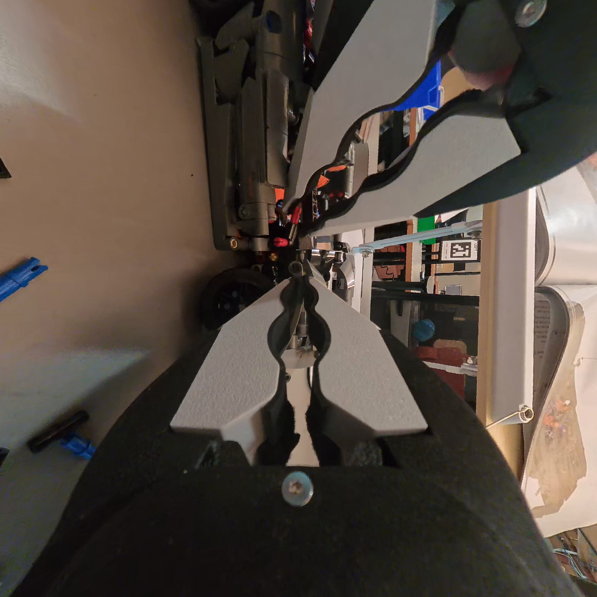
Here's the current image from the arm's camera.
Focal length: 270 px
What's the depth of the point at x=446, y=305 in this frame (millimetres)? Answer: around 1100 mm
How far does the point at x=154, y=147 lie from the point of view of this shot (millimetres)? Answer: around 123 mm
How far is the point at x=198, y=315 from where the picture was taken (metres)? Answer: around 0.146 m
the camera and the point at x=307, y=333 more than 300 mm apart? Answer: no
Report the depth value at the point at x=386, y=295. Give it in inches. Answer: around 44.7 in
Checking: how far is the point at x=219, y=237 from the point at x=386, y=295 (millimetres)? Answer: around 1073 mm
